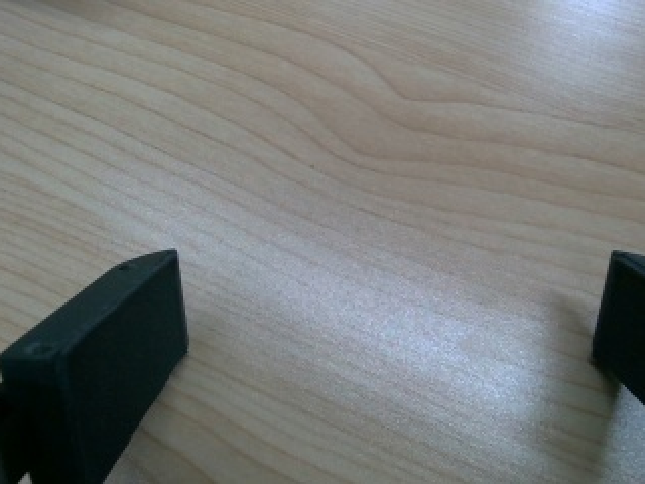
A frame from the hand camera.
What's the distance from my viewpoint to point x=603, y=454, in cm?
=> 8.7 centimetres, roughly.
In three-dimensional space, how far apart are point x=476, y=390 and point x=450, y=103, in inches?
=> The distance is about 3.2 inches.
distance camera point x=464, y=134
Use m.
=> 0.124 metres.
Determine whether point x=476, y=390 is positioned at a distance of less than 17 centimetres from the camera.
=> yes
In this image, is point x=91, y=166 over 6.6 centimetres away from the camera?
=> yes
